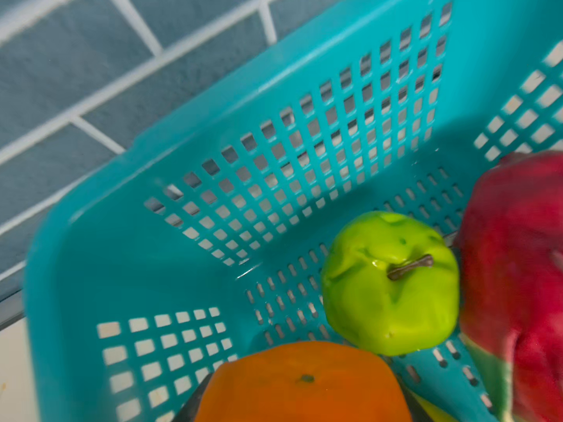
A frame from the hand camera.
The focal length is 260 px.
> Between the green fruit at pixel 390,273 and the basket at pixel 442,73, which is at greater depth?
the basket
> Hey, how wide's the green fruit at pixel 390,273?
2.4 in
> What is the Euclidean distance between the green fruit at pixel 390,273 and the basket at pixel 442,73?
4.1 in
